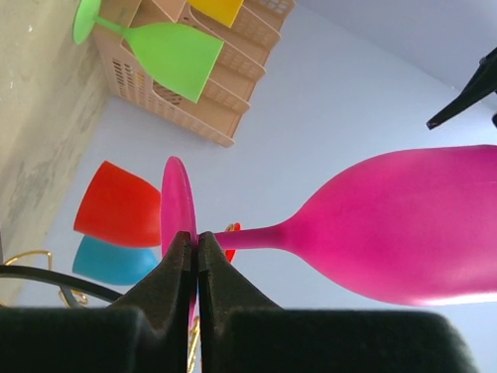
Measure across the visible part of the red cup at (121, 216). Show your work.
Actual size ≈ 7.5 cm
Endpoints: (113, 243), (135, 176)
Size in pixels = sqrt((135 - 113)^2 + (243 - 176)^2) = 71 px
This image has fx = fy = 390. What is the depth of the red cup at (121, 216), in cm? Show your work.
Distance = focal length * actual size / size in pixels = 390 * 7.5 / 71 = 41.2 cm
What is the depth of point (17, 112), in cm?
40.4
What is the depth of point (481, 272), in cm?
16.1
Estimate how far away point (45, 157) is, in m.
0.567
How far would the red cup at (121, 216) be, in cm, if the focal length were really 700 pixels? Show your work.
Distance = focal length * actual size / size in pixels = 700 * 7.5 / 71 = 73.9 cm
